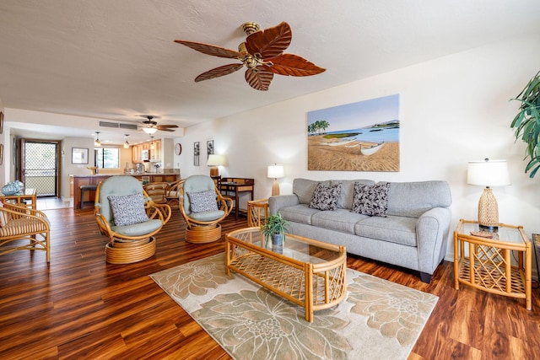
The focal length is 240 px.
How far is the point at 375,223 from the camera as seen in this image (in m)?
2.79

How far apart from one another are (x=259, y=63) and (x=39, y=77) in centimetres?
366

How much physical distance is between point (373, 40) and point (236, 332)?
9.95ft

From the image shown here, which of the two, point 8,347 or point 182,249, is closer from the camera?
point 8,347

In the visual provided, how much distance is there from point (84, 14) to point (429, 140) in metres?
3.97

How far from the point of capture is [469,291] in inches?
89.4

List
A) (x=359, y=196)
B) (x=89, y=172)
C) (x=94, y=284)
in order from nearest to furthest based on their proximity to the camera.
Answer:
(x=94, y=284)
(x=359, y=196)
(x=89, y=172)

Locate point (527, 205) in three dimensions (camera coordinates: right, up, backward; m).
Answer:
(2.73, -0.27, -2.55)

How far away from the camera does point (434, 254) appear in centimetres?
240

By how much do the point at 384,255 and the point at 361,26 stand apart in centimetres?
240

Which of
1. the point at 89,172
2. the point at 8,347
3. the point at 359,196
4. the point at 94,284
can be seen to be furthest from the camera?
the point at 89,172

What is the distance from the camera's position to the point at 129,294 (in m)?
2.19

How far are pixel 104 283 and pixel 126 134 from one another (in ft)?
22.1

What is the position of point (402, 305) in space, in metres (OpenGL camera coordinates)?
(1.11, -1.06, -2.03)

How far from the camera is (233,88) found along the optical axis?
4.20 metres

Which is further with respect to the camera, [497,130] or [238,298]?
[497,130]

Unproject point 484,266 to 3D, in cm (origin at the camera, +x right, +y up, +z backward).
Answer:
(191, -77, -215)

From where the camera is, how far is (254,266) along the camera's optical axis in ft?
8.64

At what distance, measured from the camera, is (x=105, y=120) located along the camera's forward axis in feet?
21.5

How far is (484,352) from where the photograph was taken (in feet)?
5.00

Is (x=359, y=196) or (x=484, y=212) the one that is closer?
(x=484, y=212)

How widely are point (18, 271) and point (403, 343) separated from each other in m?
3.78

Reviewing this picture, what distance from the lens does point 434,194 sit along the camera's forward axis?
9.55 ft
